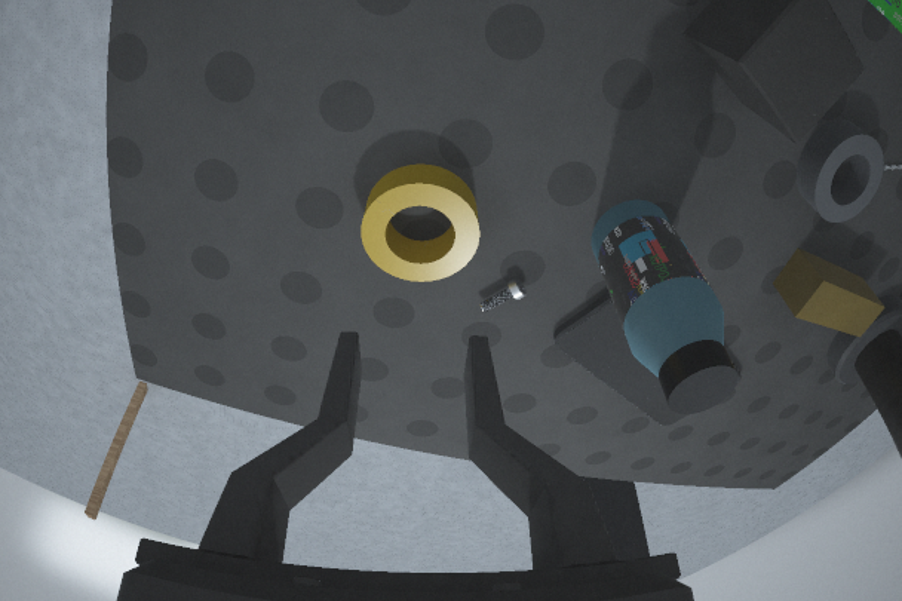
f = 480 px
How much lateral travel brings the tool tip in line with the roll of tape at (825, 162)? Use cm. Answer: right 20.4
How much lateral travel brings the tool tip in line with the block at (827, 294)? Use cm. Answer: right 24.3
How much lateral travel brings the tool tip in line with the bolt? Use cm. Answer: right 4.6
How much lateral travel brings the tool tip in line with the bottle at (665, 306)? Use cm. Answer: right 9.6
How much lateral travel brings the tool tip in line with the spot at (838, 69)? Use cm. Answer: right 16.1
